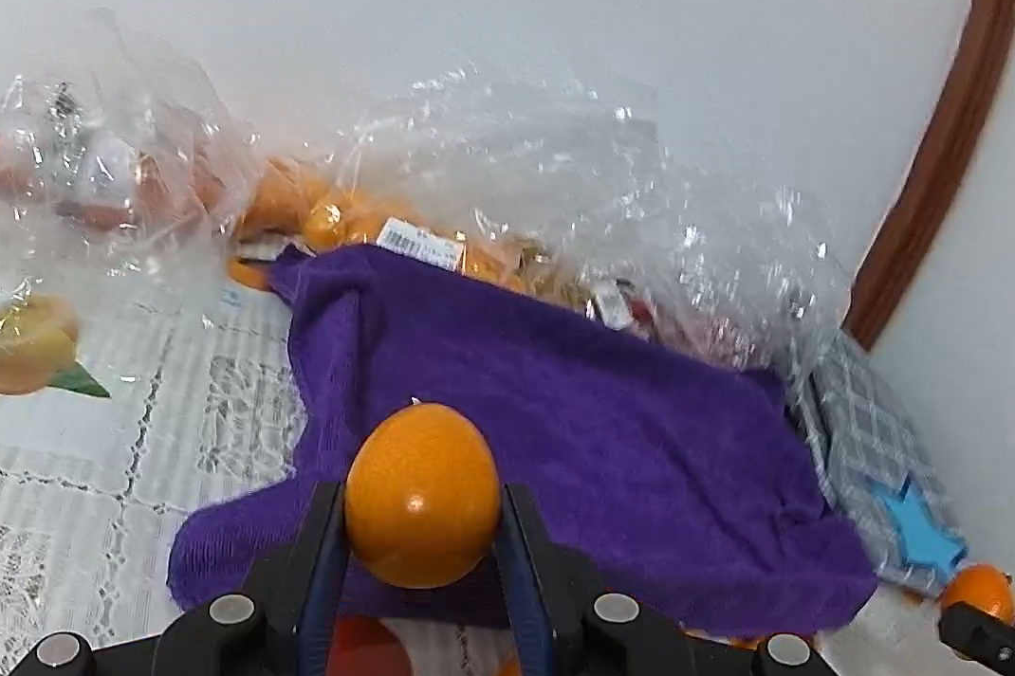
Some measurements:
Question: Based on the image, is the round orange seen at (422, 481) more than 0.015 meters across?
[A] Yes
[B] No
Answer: [A]

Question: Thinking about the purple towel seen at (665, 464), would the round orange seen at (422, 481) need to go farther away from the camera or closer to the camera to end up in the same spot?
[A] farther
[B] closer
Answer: [A]

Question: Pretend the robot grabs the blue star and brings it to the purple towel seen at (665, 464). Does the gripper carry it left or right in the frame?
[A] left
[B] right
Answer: [A]

